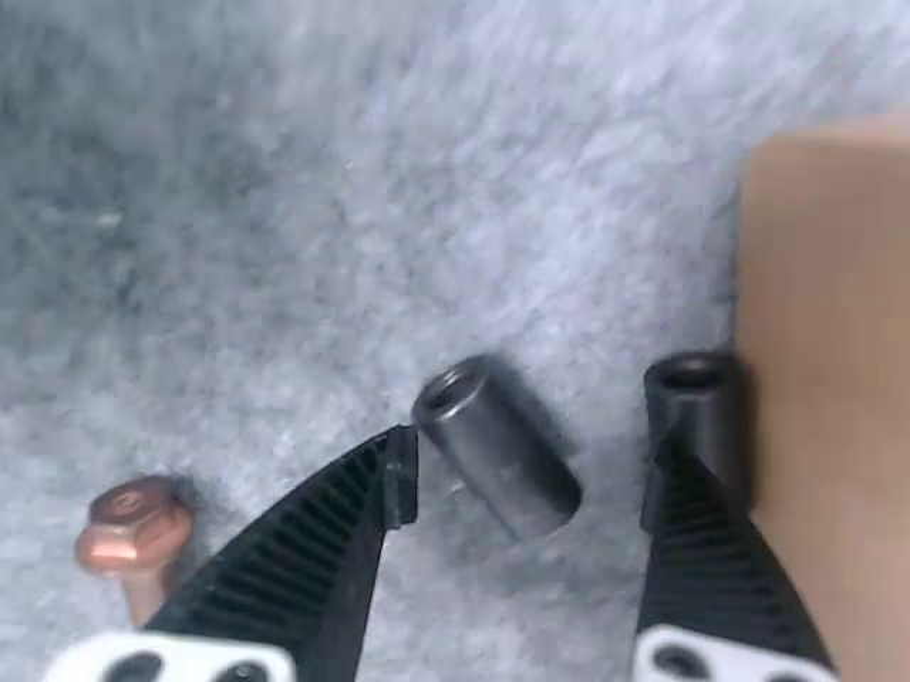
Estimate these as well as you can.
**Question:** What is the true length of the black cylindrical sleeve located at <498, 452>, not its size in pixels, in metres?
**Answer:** 0.037 metres

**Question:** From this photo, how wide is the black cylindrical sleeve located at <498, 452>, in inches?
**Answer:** 0.6 inches

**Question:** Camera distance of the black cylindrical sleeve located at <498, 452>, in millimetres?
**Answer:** 116 millimetres

